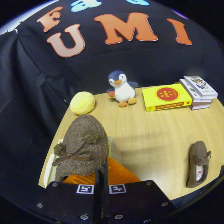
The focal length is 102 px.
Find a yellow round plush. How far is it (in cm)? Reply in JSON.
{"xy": [82, 102], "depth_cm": 58.6}
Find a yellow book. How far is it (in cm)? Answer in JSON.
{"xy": [166, 97], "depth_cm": 45.6}
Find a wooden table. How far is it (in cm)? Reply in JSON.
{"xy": [154, 136], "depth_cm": 39.1}
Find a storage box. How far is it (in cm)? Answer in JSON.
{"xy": [51, 168], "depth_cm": 25.2}
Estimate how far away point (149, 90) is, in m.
0.56
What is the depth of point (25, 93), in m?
0.79
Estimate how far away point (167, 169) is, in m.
0.27
